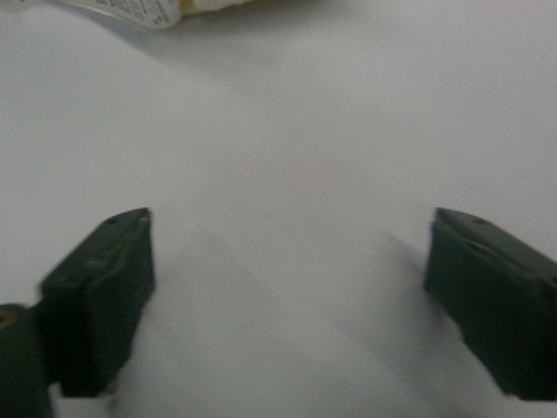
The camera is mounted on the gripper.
Q1. how far away is the spot at 328,399 from the camera in this shot
Measure in millimetres. Tell me briefly.
A1. Estimated at 105 millimeters.

Q2. Measure the spot at 37,328 to the spot at 542,115, straight line. Measure in millimetres. Tell me briefly.
A2. Around 177 millimeters.

Q3. How much further away from here is the spot at 42,70 than the spot at 37,328, in millimetres? Answer in a sentence.
A3. The gap is 92 millimeters.

